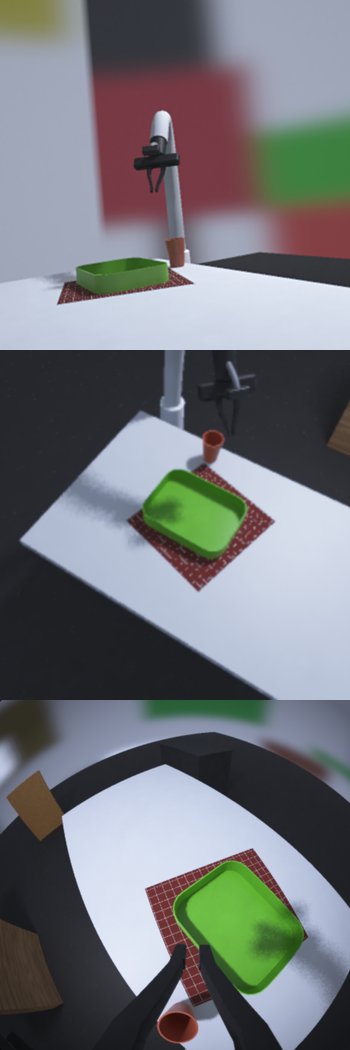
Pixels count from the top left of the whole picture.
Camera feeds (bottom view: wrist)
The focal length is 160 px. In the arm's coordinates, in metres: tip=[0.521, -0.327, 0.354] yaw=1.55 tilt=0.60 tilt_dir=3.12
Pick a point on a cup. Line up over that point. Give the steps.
Cup: pixel (178, 1024)
Where the gripper would land, going straight down: (192, 954)
Error right in the image ≈ -0.024 m
Error up in the image ≈ -0.165 m
Image right, in the arm's axes = (cos(yaw), sin(yaw)) = (cos(1.55), sin(1.55)) = (0.021, 1.000)
Image up, in the arm's axes = (-sin(yaw), cos(yaw)) = (-1.000, 0.021)
Move = error right × image right + error up × image up = -0.024 × (0.021, 1.000) + (-0.165) × (-1.000, 0.021) = (0.164, -0.027) m
Target = tip + move = (0.521, -0.327) + (0.164, -0.027) = (0.685, -0.354) m
Distance to move = √(0.164² + (-0.027)²) = 0.166 m
Lined up already (within 0.02 m)? 0.166 ≥ 0.02, so no
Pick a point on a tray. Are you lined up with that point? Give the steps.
Tray: pixel (240, 925)
Where the gripper would land, going straight down: (192, 954)
Error right in the image ≈ 0.113 m
Error up in the image ≈ 0.068 m
Image right, in the arm's axes = (cos(yaw), sin(yaw)) = (cos(1.55), sin(1.55)) = (0.021, 1.000)
Image up, in the arm's axes = (-sin(yaw), cos(yaw)) = (-1.000, 0.021)
Move = error right × image right + error up × image up = 0.113 × (0.021, 1.000) + 0.068 × (-1.000, 0.021) = (-0.066, 0.114) m
Target = tip + move = (0.521, -0.327) + (-0.066, 0.114) = (0.455, -0.213) m
Distance to move = √((-0.066)² + 0.114²) = 0.132 m
Lined up (within 0.02 m)? 0.132 ≥ 0.02, so no
